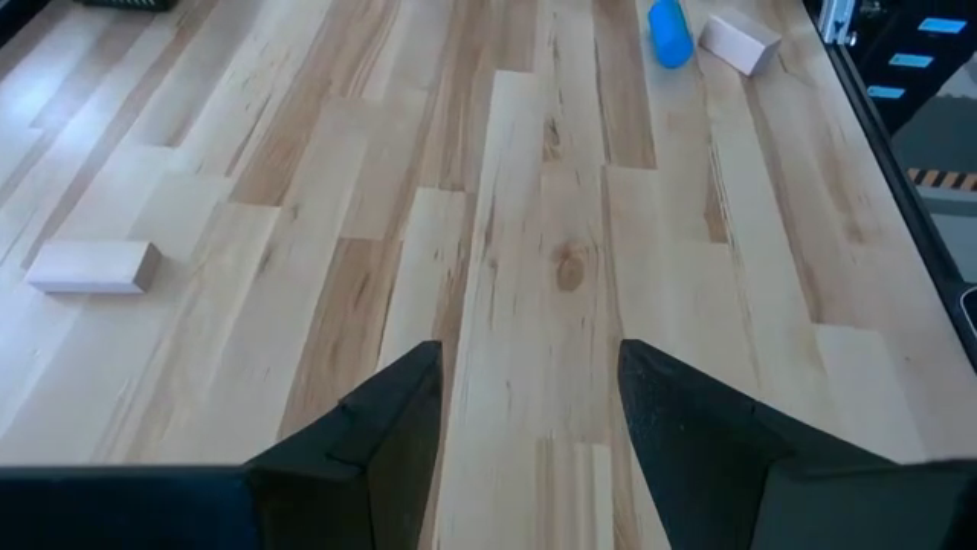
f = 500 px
Prompt: Length of the tan block seen at column 80, row 266? Give it in inches. Digits only.
Response: 2.8

